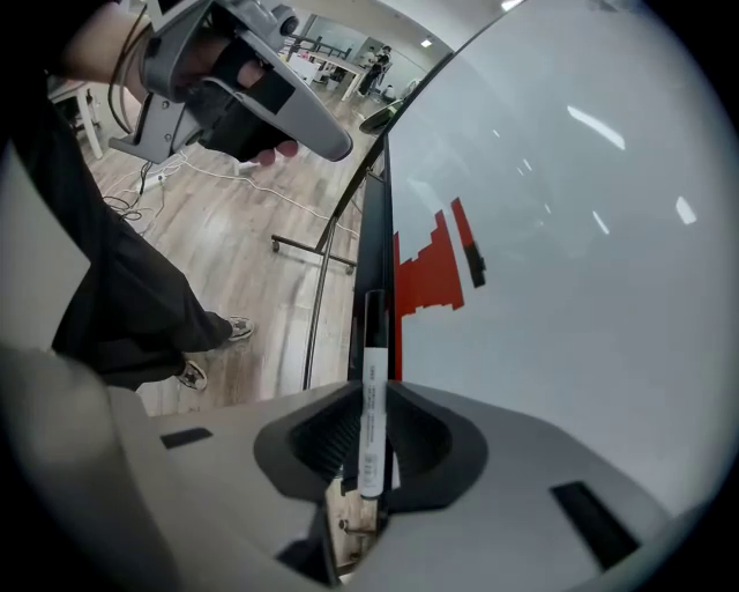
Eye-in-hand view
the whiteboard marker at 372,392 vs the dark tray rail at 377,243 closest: The whiteboard marker.
